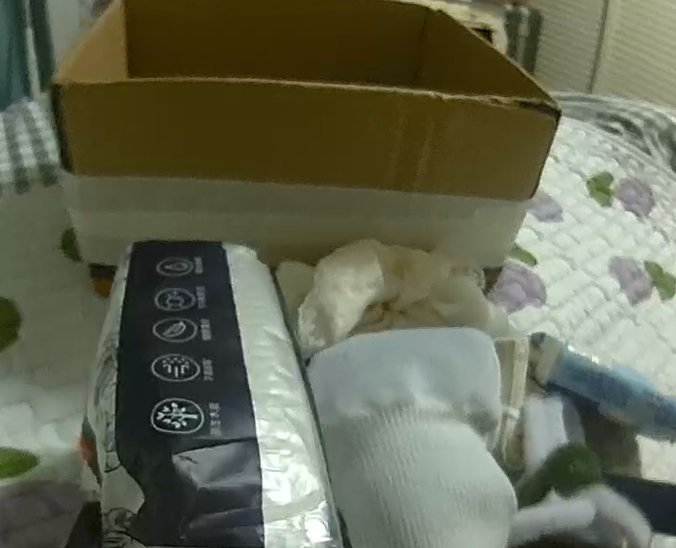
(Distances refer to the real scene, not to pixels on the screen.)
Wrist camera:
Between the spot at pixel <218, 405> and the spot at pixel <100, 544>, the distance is 3.6 cm.
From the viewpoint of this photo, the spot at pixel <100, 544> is 8.6 cm away.
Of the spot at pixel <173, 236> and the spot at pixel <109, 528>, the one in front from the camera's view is the spot at pixel <109, 528>.
